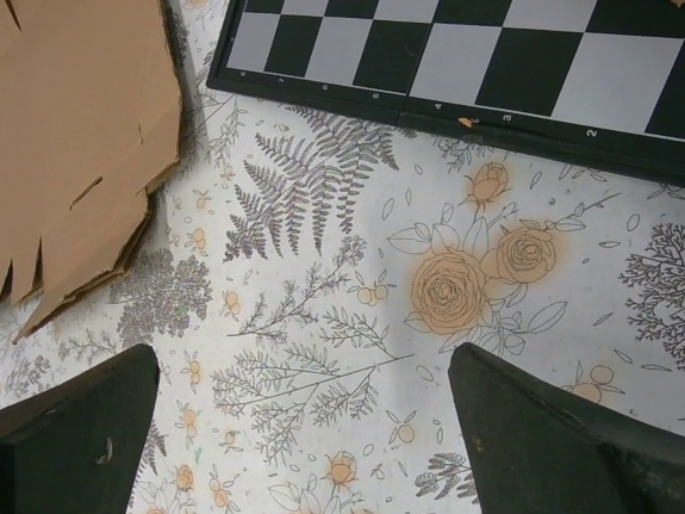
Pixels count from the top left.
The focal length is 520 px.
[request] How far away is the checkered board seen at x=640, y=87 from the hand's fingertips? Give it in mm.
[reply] Around 168 mm, I'd say.
